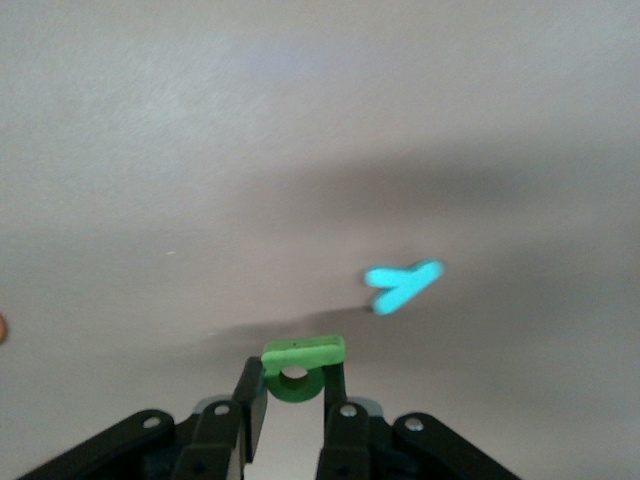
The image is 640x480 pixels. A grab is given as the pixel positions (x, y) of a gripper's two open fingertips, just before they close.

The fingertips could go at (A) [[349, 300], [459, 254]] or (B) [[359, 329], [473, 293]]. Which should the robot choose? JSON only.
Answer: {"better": "A", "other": "slips"}

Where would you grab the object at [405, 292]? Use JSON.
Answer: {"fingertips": [[358, 302], [449, 254]]}

